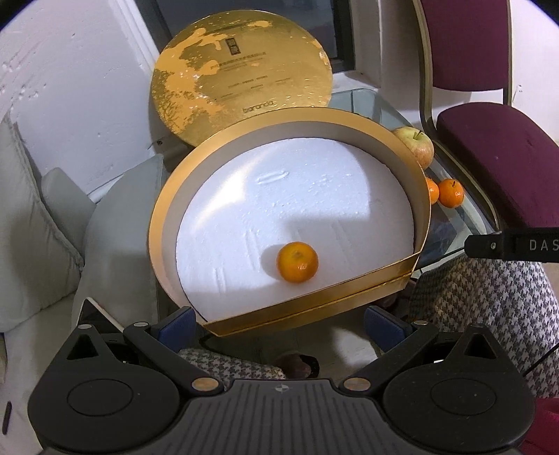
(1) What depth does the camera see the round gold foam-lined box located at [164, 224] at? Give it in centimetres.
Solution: The camera is 34.5 cm from the round gold foam-lined box located at [164, 224].
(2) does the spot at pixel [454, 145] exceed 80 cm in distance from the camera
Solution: no
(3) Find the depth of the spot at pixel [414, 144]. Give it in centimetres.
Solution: Looks like 31.6 cm.
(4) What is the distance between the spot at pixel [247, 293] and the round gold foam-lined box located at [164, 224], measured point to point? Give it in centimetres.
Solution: About 15.9 cm, straight-line.
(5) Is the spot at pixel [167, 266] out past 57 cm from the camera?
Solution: no
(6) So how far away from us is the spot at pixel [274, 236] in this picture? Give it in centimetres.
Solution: The camera is 33.9 cm from the spot at pixel [274, 236].
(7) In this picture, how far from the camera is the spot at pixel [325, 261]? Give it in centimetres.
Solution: Roughly 30.6 cm from the viewpoint.
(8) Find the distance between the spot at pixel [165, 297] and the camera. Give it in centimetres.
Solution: The spot at pixel [165, 297] sits about 36.1 cm away.
